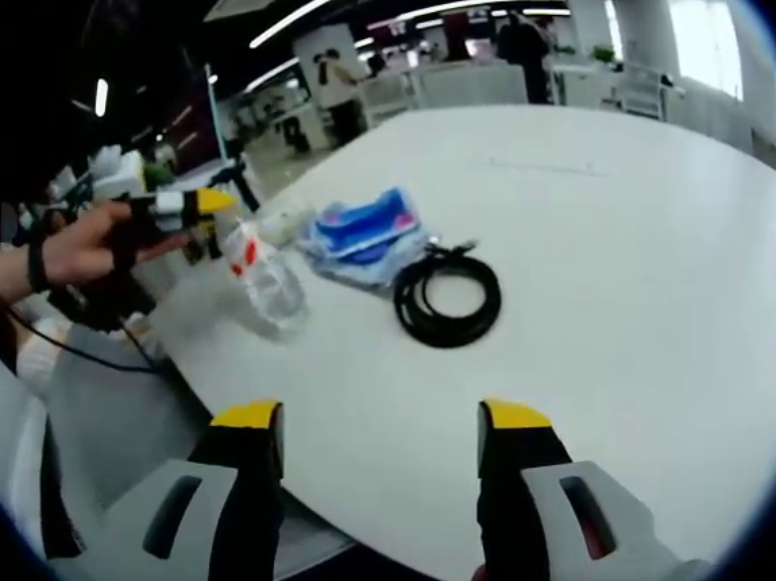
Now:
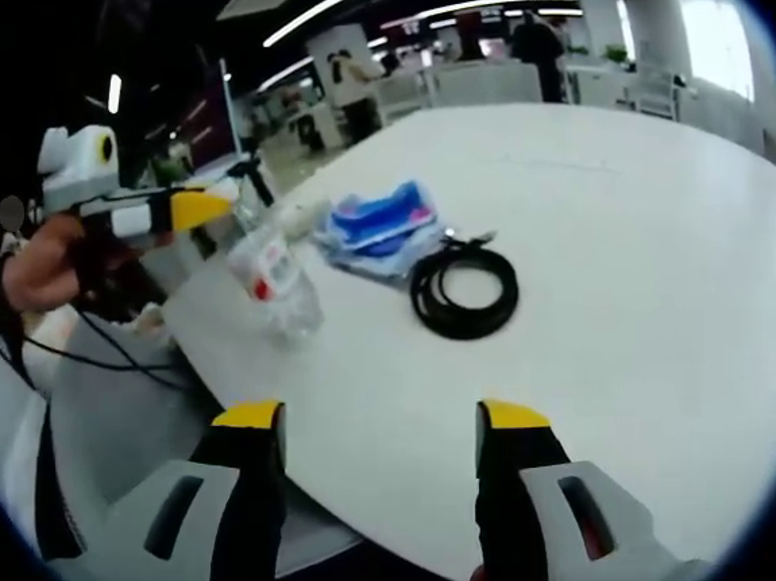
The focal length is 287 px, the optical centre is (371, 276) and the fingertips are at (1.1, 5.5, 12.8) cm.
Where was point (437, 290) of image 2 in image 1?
[421, 298]
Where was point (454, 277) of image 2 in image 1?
[437, 284]
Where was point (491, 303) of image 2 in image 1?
[474, 311]
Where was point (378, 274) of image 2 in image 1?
[362, 282]
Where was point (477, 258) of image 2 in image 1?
[460, 265]
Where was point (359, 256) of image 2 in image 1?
[344, 264]
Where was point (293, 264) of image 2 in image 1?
[282, 270]
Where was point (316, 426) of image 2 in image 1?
[307, 432]
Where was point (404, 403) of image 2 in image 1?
[391, 410]
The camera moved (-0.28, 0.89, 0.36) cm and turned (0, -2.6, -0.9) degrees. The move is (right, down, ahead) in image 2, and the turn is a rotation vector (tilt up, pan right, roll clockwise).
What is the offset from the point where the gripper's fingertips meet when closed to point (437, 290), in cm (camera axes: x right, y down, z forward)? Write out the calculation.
Match in image 1: (421, 298)
Lens distortion: small
Without the rotation = (421, 298) rotated by (0, 2.6, 0.9) degrees = (434, 299)
Disparity in y = 299 - 290 = 9 px, too small to triangulate
Estimated depth ≈ 28.1 cm
Right of the camera ≈ 6.6 cm
Down from the camera ≈ 1.3 cm
From the fingertips = (right, down, depth) - fingertips = (6.6, 1.3, 28.1) - (1.1, 5.5, 12.8) = (5.5, -4.2, 15.3) cm
Between the fingers? no
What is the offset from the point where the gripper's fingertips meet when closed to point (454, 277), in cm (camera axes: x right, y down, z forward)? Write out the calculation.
Match in image 1: (437, 284)
Lens distortion: small
Without the rotation = (437, 284) rotated by (0, 2.6, 0.9) degrees = (451, 285)
Disparity in y = 285 - 277 = 8 px, too small to triangulate
Estimated depth ≈ 28.9 cm
Right of the camera ≈ 8.5 cm
Down from the camera ≈ 0.0 cm
From the fingertips = (right, down, depth) - fingertips = (8.5, 0.0, 28.9) - (1.1, 5.5, 12.8) = (7.4, -5.5, 16.1) cm
Between the fingers? no
